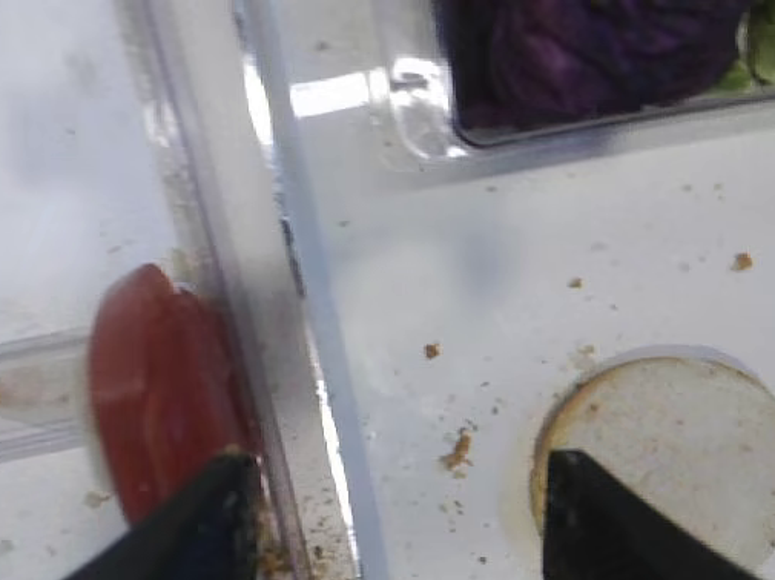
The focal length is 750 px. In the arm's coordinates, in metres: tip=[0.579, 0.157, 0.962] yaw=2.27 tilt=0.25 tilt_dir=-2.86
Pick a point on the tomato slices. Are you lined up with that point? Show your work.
Tomato slices: at (157, 392)
Spot straight below the gripper: (355, 358)
Offset right in the image ≈ -0.049 m
Offset up in the image ≈ 0.007 m, after correcting for the viewing angle (in raw pixels, the point is below the landing spot)
Image right, in the arm's axes = (cos(yaw), sin(yaw)) = (cos(2.27), sin(2.27)) = (-0.644, 0.765)
Image up, in the arm's axes = (-sin(yaw), cos(yaw)) = (-0.765, -0.644)
Move = offset right · image right + offset up · image up = -0.049 · (-0.644, 0.765) + 0.007 · (-0.765, -0.644) = (0.026, -0.042) m
New position = tip + move = (0.579, 0.157) + (0.026, -0.042) = (0.605, 0.115) m
Length of the move = √(0.026² + (-0.042)²) = 0.049 m
Lined up (within 0.02 m)? 0.049 ≥ 0.02, so no
